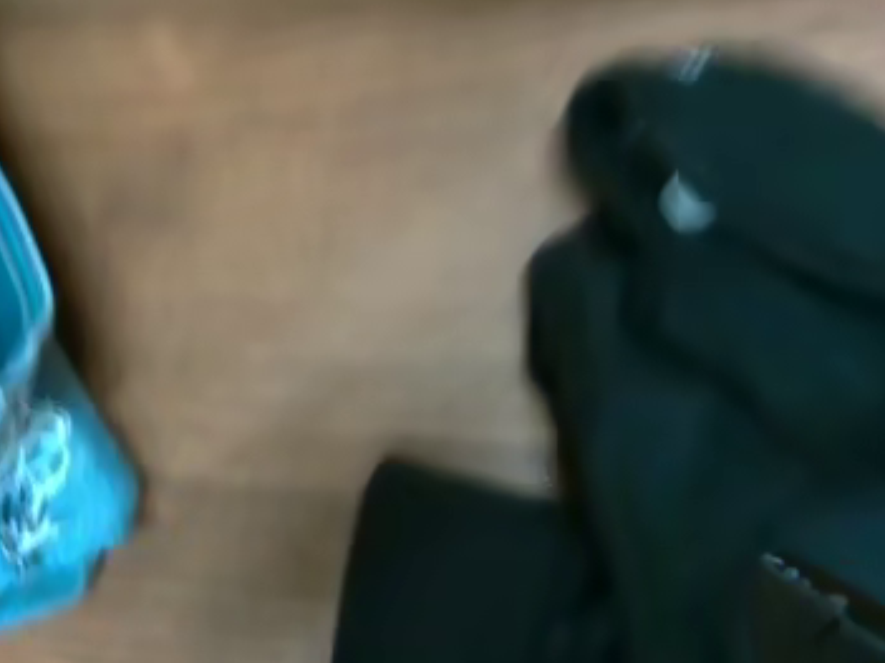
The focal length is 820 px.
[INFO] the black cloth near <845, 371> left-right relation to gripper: right
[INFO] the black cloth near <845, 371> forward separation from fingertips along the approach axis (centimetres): 13.4
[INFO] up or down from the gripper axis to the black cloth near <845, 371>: down
